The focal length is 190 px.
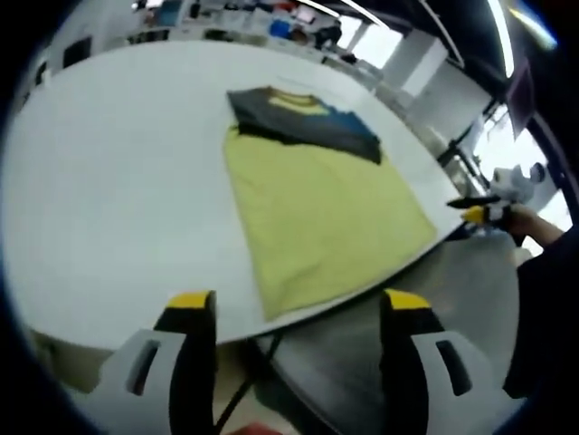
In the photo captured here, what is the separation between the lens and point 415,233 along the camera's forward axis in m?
0.299

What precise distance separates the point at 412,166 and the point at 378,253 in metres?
0.397

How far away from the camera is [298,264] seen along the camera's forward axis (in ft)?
0.593

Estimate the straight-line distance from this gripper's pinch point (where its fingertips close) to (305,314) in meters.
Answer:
0.054

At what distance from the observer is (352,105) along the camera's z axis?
587mm

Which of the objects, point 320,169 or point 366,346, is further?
point 320,169

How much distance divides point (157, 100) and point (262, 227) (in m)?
0.315

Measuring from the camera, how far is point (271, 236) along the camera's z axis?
0.613 feet

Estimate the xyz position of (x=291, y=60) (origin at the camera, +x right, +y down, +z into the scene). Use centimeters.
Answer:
(-2.4, -76.4, 74.5)

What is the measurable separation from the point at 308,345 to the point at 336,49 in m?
3.854

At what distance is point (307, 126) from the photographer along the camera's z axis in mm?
335

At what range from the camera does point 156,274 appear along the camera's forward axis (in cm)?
12.4

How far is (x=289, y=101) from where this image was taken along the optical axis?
0.383 metres

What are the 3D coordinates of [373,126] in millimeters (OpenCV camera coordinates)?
(246, -276, 539)

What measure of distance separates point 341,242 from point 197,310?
0.174 metres

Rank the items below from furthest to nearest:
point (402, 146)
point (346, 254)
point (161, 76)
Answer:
point (402, 146) → point (161, 76) → point (346, 254)

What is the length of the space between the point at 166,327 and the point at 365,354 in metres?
0.190

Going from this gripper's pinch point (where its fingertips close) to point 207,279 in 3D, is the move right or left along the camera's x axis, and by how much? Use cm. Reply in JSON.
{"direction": "left", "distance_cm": 7.2}

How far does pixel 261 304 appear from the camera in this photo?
148mm

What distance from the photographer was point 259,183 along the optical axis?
218mm

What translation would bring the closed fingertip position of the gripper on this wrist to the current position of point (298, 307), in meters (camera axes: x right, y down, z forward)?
(0.004, 0.035, 0.034)

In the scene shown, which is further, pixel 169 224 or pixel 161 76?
pixel 161 76

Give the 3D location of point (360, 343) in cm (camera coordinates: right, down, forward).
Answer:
(6.7, 13.8, 16.0)

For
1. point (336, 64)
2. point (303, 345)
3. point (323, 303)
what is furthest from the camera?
point (336, 64)

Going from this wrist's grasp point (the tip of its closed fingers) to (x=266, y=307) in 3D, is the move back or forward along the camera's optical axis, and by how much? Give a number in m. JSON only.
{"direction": "forward", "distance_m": 0.022}

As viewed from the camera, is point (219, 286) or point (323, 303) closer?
point (219, 286)

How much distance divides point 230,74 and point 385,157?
0.454 metres
